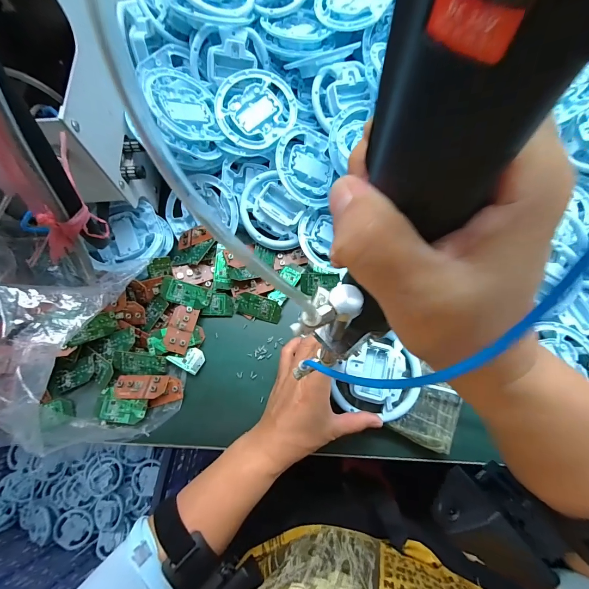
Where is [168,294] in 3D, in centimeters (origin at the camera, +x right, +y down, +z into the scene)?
(-15.7, 0.0, 39.0)

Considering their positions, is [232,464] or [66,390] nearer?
[232,464]

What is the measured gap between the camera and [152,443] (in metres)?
0.330

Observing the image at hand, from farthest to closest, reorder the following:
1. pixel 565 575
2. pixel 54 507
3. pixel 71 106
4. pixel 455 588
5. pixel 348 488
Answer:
pixel 54 507
pixel 348 488
pixel 71 106
pixel 455 588
pixel 565 575

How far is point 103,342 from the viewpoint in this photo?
15.21 inches

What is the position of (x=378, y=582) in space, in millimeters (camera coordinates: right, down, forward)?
(60, 207, 225)

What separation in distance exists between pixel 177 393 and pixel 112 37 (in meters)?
0.413

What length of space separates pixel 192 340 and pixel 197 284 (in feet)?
0.237

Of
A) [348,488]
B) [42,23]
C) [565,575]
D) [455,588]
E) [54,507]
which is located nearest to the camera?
[565,575]

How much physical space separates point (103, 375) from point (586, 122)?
2.243ft

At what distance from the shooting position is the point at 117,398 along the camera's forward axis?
36.5cm

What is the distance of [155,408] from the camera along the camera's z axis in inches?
14.73

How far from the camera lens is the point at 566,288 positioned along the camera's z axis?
1.261 ft

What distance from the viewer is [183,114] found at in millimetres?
391

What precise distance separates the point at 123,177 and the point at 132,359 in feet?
0.696

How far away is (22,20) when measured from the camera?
12.46 inches

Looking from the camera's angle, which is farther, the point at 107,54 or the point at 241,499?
the point at 107,54

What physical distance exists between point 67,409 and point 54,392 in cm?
2.9

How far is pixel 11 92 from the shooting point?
0.151 m

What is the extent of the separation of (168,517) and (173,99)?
0.459 metres

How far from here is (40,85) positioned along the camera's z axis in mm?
289

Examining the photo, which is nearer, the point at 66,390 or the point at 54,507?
the point at 66,390

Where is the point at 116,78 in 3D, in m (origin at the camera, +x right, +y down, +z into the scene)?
(-0.204, -0.247, 0.359)
